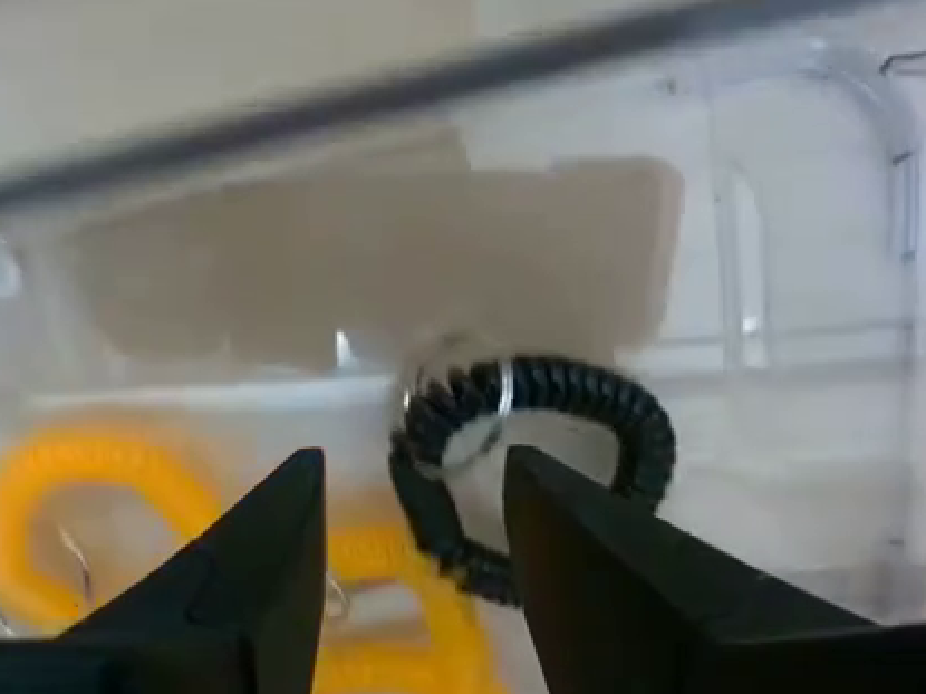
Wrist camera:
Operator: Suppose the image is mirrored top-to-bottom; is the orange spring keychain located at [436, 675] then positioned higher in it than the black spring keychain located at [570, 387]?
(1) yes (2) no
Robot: (1)
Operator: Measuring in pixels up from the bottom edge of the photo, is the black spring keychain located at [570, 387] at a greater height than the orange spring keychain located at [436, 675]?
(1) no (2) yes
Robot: (2)
